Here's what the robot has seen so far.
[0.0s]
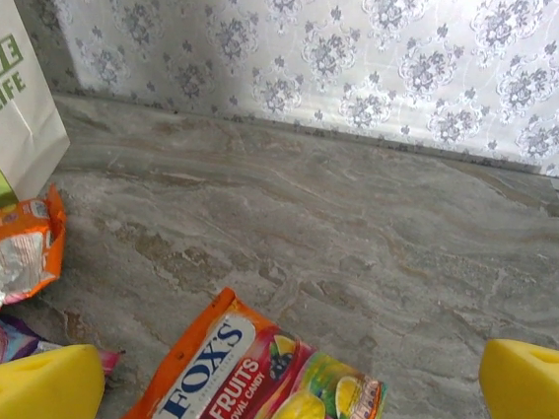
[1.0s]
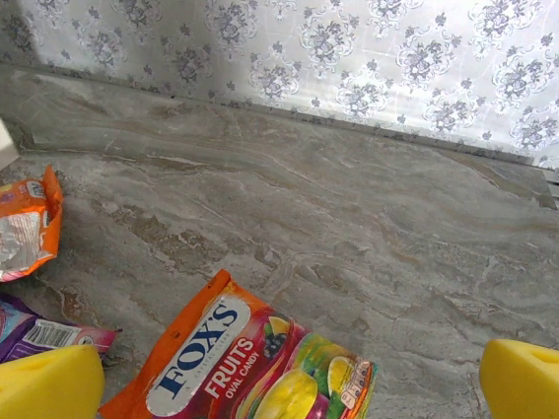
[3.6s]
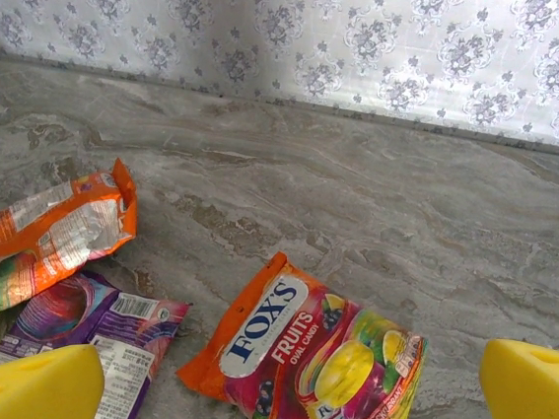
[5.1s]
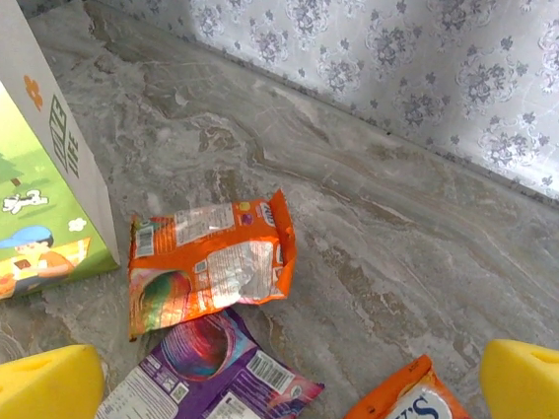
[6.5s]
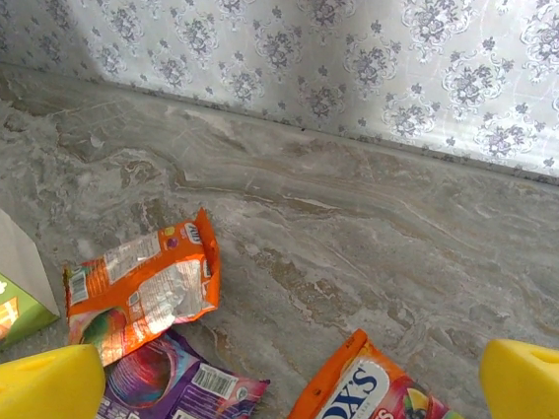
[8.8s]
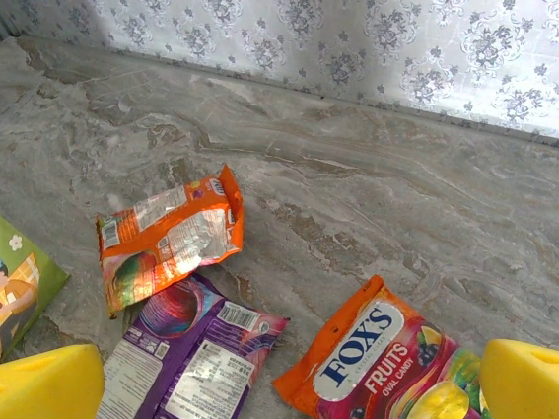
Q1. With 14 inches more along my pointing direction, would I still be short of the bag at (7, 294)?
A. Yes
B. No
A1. B

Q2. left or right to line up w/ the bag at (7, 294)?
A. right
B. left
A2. B

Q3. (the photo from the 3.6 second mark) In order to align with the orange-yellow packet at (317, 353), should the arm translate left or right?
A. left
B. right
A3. B

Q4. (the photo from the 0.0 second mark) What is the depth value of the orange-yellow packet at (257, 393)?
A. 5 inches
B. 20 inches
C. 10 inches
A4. C

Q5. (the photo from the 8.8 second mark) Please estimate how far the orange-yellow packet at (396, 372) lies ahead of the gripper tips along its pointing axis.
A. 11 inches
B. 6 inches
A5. B

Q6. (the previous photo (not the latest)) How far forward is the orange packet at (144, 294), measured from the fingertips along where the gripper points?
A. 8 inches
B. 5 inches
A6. A

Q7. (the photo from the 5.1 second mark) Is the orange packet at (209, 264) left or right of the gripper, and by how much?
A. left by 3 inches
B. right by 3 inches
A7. A

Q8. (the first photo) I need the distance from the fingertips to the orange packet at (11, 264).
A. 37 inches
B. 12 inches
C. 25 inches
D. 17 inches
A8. B

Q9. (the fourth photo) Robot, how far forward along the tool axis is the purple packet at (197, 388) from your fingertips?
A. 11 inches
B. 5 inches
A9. B

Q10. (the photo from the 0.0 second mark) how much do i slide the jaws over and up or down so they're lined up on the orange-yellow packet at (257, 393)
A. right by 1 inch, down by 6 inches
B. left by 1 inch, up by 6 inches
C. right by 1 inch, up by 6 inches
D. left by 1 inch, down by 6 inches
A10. D

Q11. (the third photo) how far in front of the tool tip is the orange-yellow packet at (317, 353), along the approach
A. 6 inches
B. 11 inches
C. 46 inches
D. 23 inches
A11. A

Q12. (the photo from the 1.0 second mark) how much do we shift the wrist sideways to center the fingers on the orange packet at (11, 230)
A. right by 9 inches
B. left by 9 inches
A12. B

